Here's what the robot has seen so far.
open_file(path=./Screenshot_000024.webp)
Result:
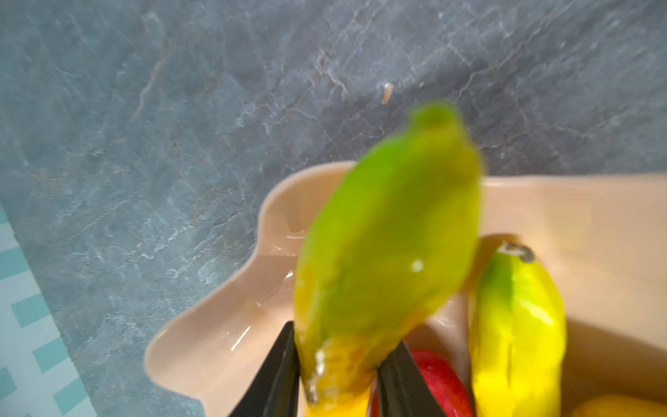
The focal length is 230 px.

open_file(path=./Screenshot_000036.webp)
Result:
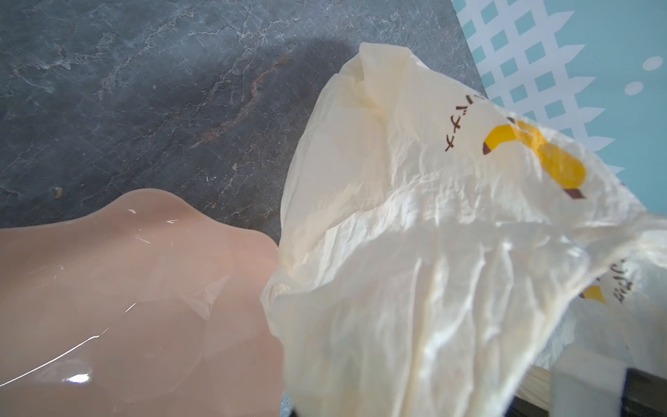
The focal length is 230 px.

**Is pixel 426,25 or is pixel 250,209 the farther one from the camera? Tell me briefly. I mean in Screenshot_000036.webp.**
Pixel 426,25, I'd say.

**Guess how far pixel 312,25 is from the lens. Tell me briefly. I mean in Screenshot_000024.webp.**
About 116 millimeters from the camera.

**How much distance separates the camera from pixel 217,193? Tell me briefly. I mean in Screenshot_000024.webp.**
Approximately 154 millimeters.

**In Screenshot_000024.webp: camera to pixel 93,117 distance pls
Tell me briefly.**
172 millimeters from the camera.

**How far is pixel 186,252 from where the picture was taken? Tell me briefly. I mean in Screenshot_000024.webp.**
173 millimeters from the camera.

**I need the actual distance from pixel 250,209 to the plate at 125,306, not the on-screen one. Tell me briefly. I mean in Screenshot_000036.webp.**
Best guess: 133 millimeters.

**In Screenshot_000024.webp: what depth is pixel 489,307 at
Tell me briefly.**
Roughly 91 millimeters from the viewpoint.

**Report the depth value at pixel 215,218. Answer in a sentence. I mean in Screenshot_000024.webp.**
The depth is 159 millimeters.

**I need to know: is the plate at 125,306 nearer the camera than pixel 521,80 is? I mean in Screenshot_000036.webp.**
Yep

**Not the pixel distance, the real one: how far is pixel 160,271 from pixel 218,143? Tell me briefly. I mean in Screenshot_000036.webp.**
Somewhere around 135 millimeters.

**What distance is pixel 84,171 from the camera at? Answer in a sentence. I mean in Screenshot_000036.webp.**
It's roughly 209 millimeters from the lens.

